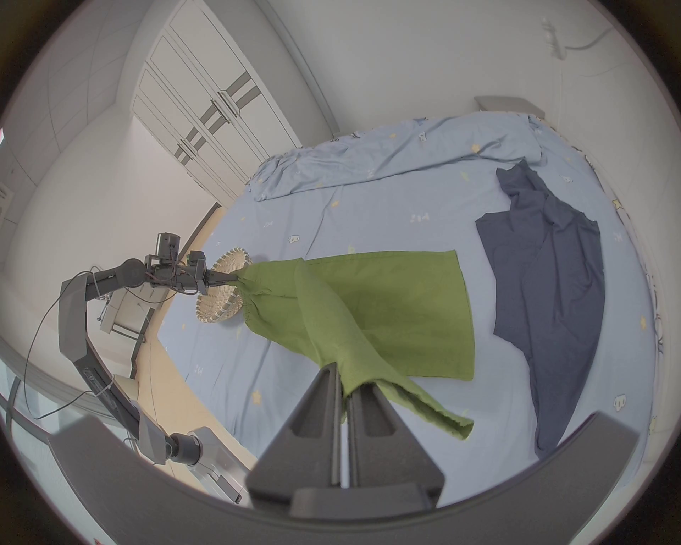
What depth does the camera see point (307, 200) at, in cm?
72 cm
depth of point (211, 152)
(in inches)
52 in
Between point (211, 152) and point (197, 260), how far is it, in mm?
1702 mm
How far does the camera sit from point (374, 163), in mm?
605 mm
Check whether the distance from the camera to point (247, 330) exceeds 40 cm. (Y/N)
Y
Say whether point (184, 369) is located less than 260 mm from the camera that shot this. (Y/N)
N
